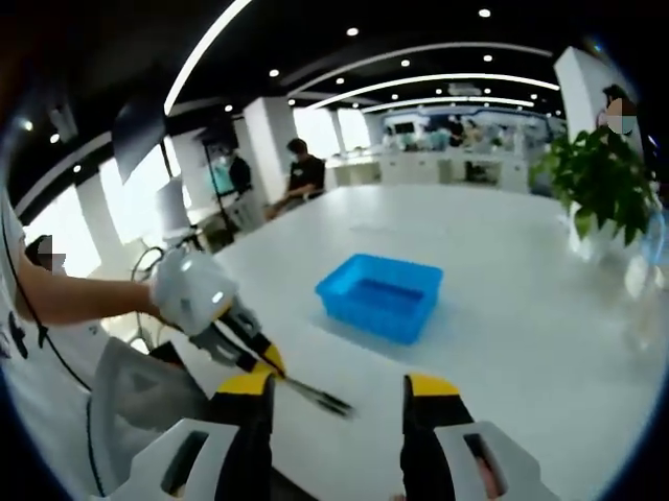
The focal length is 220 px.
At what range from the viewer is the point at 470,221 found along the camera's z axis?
552 millimetres

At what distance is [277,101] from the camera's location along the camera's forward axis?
3.20 meters

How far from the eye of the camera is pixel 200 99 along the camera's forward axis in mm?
2269

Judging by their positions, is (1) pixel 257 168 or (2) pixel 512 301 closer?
(2) pixel 512 301

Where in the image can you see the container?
(371, 318)

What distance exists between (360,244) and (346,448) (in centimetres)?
46.5

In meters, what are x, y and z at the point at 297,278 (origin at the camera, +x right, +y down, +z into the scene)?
(-0.089, 0.027, 0.494)

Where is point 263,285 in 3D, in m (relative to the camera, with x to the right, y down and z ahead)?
(-0.170, 0.045, 0.496)

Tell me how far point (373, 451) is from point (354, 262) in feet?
1.02

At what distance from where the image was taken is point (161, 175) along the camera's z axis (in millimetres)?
2764

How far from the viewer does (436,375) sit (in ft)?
0.74

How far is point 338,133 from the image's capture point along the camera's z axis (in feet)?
16.32

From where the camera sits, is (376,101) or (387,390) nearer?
(387,390)

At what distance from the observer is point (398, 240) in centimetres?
54.2

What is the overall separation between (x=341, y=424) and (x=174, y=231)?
36.89 inches

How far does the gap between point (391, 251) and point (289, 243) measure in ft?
1.08

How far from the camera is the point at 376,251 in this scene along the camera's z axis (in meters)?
0.52

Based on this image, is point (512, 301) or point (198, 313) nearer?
point (198, 313)
